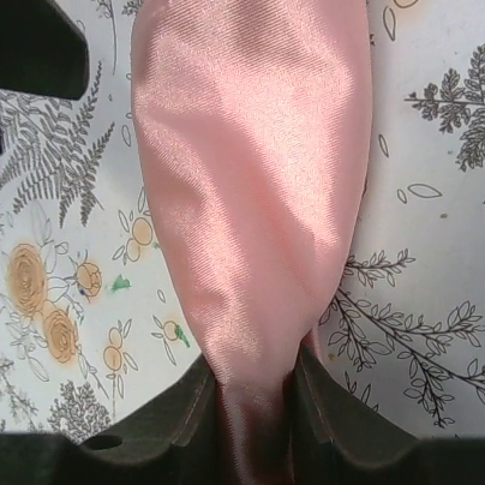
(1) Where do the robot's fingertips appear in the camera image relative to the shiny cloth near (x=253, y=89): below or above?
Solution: below
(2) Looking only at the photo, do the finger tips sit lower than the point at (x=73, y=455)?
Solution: no
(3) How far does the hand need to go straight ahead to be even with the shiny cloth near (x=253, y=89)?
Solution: 3.2 centimeters
